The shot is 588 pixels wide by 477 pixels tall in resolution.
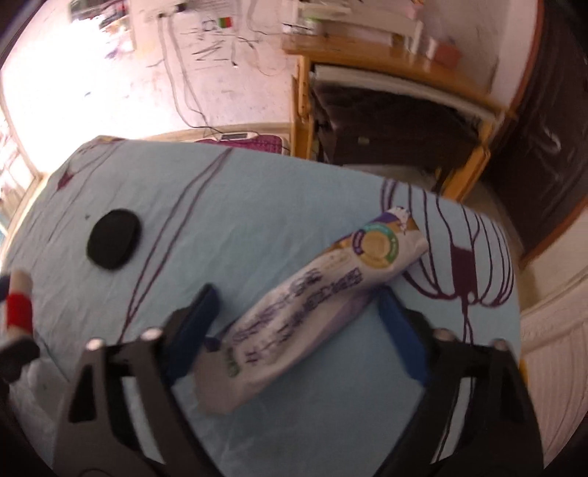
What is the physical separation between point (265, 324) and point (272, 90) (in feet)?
4.75

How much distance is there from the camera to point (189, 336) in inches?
3.01

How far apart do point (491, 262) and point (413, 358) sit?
0.440 ft

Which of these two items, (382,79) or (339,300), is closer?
(339,300)

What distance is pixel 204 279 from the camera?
0.12m

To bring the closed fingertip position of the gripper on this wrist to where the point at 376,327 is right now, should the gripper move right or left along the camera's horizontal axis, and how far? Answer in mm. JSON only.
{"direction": "right", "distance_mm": 42}

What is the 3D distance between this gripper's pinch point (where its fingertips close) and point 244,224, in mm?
56

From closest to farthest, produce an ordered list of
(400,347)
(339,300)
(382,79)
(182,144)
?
(400,347) → (339,300) → (182,144) → (382,79)

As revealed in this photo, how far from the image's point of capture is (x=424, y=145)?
0.85 meters

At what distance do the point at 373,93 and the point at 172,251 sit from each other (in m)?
1.16

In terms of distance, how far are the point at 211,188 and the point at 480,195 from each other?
1.83m

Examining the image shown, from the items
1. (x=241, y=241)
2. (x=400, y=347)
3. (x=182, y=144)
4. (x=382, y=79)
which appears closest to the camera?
(x=400, y=347)

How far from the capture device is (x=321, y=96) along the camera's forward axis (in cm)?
86.9

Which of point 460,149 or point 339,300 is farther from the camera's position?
point 460,149

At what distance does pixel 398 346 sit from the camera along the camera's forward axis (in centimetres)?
8.2

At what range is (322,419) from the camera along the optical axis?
8.2 centimetres

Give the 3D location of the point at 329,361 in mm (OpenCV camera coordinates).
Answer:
(16, 66, 100)

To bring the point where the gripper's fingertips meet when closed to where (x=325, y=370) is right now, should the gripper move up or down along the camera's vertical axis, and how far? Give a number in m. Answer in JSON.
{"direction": "down", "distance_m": 0.034}

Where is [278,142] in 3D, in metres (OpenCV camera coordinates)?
(-0.115, -0.520, 1.244)

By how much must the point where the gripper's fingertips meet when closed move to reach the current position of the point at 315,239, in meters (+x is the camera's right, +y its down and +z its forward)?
(0.009, -0.032, 0.010)

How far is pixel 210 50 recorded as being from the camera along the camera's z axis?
0.93m

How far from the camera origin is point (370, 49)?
0.69 m

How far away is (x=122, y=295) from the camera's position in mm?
109

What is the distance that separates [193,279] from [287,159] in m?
0.12

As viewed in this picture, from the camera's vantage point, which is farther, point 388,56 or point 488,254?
point 388,56

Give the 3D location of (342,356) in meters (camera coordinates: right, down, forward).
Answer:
(0.023, 0.064, 0.102)

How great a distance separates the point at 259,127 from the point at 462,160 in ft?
4.19
